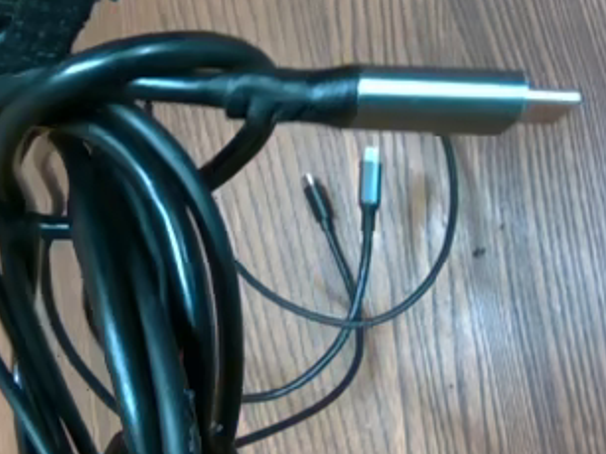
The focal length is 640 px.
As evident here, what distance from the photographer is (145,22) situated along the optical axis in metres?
0.464

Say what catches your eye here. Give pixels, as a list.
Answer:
- cables (143, 259)
- silver plug (464, 97)

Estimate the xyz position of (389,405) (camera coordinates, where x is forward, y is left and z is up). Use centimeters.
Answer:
(36.9, -4.6, -10.0)

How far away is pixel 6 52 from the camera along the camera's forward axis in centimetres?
9.6

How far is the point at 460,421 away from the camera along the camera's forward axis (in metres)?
0.355

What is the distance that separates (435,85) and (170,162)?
3.7 centimetres

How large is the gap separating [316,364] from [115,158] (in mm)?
315

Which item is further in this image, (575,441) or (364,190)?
(364,190)

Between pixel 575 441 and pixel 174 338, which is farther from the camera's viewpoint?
pixel 575 441

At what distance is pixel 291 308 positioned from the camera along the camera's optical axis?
39.7 centimetres

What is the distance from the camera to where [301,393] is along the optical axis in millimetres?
390

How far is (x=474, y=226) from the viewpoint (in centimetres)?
36.2

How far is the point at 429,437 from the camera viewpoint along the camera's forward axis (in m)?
0.360

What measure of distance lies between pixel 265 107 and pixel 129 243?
0.027 m

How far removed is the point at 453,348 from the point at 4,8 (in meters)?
0.310

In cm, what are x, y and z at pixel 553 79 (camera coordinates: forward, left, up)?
(35.6, -12.5, 7.5)

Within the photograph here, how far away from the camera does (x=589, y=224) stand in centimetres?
34.2

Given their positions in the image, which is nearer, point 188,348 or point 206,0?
point 188,348
